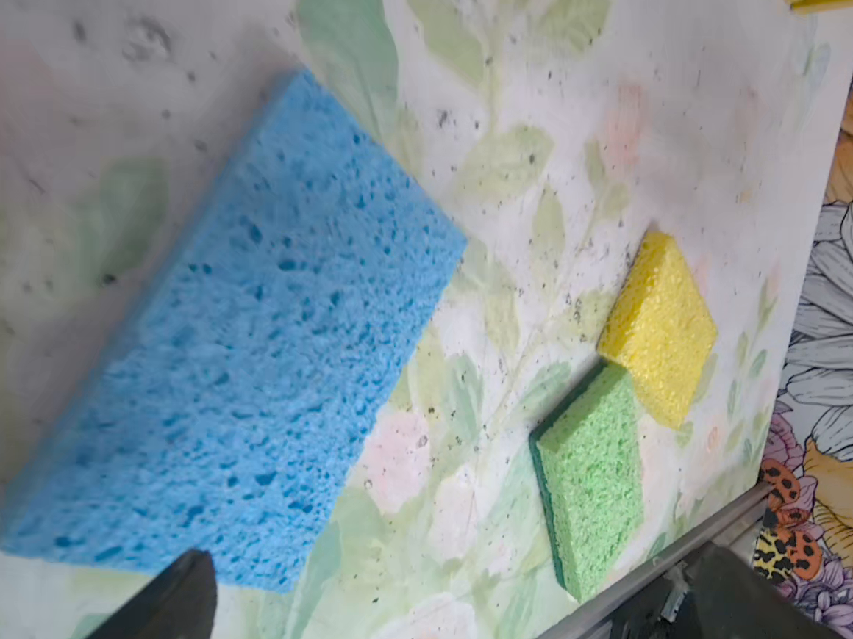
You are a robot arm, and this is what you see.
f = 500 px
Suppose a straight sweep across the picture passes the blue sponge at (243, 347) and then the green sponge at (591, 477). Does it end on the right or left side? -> Right
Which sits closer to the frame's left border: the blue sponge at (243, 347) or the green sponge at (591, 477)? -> The blue sponge
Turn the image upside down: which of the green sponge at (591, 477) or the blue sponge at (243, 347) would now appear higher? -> The green sponge
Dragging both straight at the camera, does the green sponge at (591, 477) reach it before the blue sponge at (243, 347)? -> No
